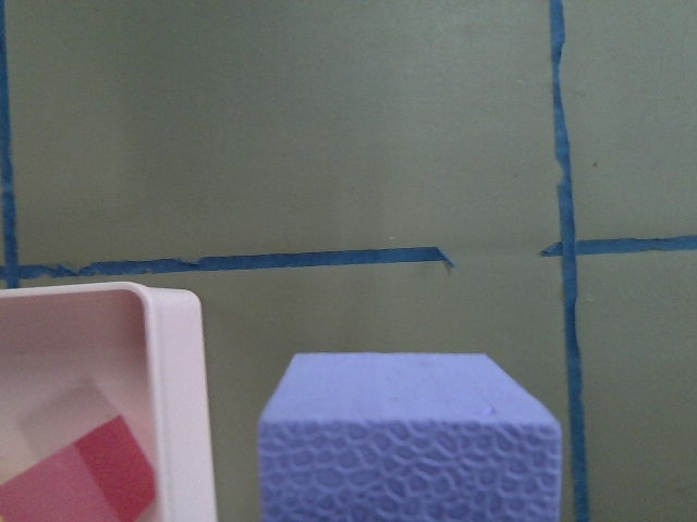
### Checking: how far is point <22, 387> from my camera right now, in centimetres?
36.2 centimetres.

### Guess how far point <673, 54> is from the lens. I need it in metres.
0.350 metres.

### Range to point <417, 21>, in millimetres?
356 millimetres.

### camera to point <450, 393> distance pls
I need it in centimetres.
10.3 centimetres.

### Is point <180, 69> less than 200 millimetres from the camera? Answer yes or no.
No.

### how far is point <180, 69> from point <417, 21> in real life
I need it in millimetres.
173 millimetres.

